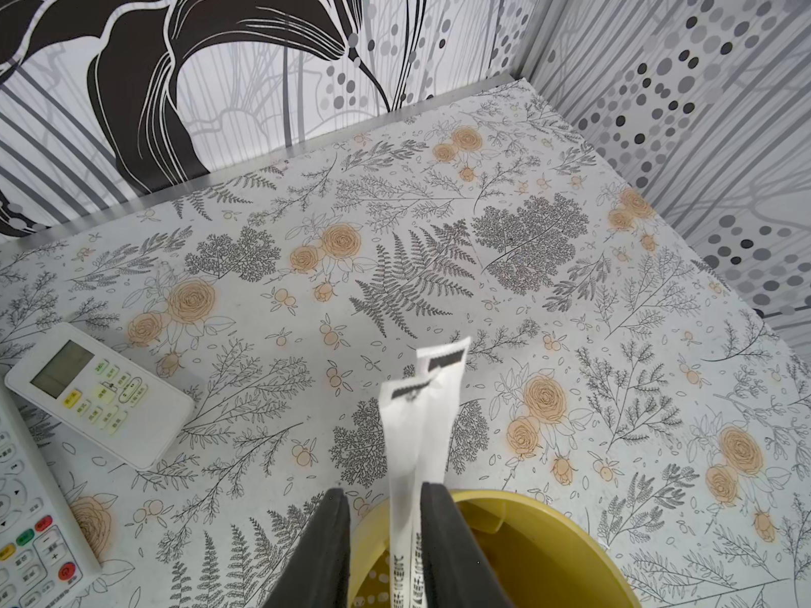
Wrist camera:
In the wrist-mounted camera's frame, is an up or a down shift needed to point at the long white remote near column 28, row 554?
down
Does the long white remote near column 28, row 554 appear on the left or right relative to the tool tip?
left
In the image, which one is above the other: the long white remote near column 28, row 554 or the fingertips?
the fingertips
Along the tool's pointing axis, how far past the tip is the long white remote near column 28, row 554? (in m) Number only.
0.061
